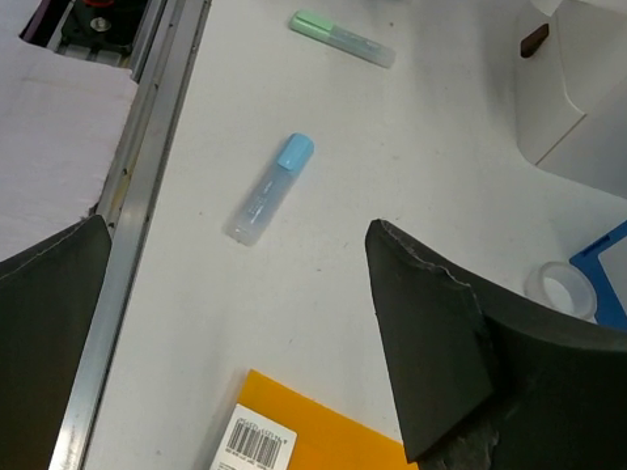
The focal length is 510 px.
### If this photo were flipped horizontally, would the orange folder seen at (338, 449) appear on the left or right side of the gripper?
left

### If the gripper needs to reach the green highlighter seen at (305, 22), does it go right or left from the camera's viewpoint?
right

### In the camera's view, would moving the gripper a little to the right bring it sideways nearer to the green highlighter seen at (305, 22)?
yes

